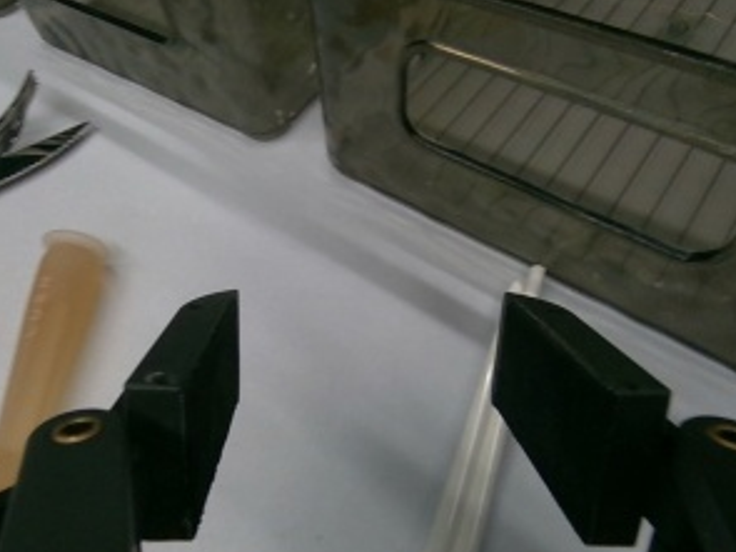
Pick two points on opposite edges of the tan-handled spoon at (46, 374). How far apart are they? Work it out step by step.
Physical size ≈ 1.7 cm
Endpoints: (14, 362), (72, 384)
Size in pixels = √((72 - 14)² + (384 - 362)²) = 62 px
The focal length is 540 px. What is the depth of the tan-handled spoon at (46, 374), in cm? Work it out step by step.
Depth = focal length × physical size / size in pixels = 540 × 1.7 / 62 = 14.8 cm
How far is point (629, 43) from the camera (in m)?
0.099
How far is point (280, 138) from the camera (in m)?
0.204
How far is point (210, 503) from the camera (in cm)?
13.8
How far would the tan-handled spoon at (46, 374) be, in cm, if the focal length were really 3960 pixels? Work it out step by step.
Depth = focal length × physical size / size in pixels = 3960 × 1.7 / 62 = 108.6 cm
